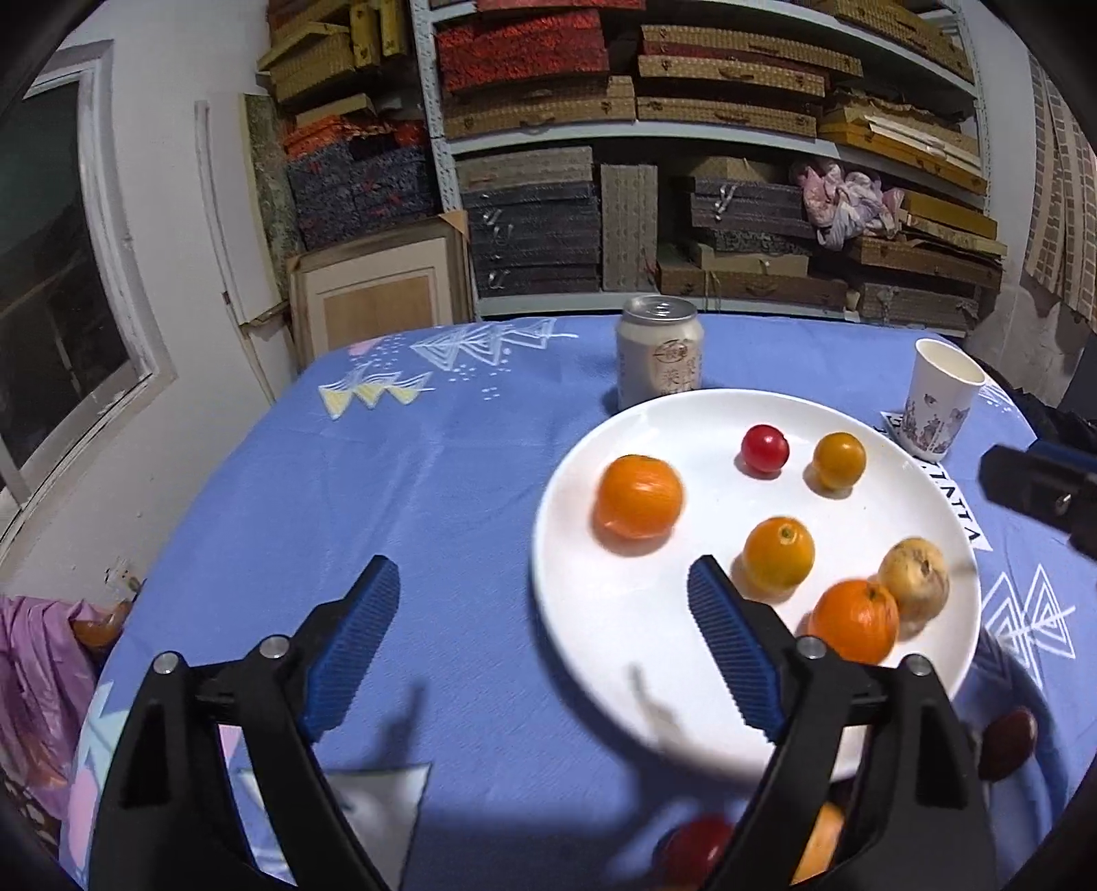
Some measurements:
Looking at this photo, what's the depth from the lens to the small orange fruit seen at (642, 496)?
0.198 m
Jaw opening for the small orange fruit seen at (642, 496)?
0.044 m
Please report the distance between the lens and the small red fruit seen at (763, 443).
0.239 m
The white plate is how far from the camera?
0.184 m
